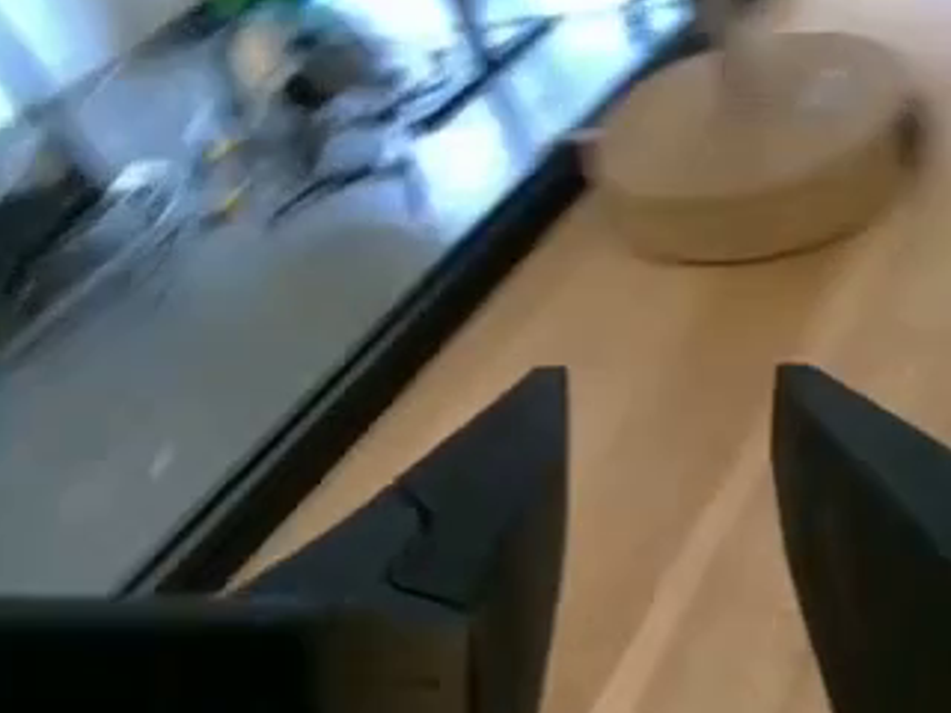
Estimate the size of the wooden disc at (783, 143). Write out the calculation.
Actual size ≈ 13.4 cm
Edges: (597, 197), (923, 104)
Size in pixels = √((923 − 597)² + (197 − 104)²) = 339 px
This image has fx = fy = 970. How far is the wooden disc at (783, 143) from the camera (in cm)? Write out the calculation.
Distance from the camera = focal length × actual size / size in pixels = 970 × 13.4 / 339 = 38.3 cm
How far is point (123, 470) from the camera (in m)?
2.15
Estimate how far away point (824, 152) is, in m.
0.36
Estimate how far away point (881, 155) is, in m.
0.36
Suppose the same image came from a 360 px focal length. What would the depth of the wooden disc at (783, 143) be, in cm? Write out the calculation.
Distance from the camera = focal length × actual size / size in pixels = 360 × 13.4 / 339 = 14.2 cm
